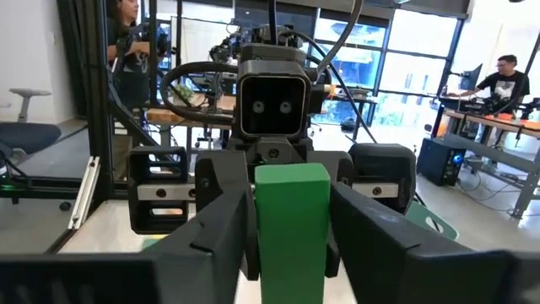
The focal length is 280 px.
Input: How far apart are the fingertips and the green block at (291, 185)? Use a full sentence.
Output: Measured from the fingertips, the green block at (291, 185) is 2.0 centimetres away.
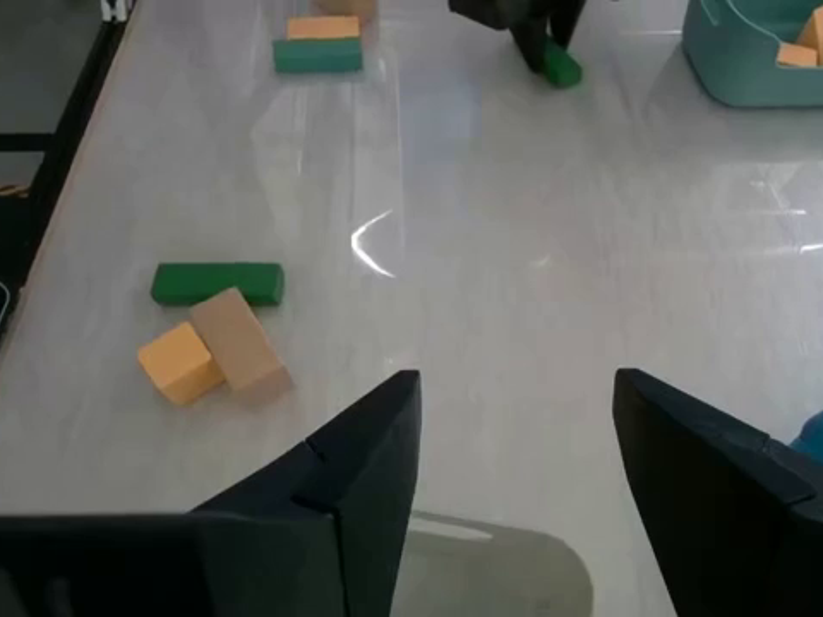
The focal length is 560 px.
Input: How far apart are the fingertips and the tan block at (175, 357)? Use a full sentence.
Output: Measured from the fingertips, the tan block at (175, 357) is 25.1 centimetres away.
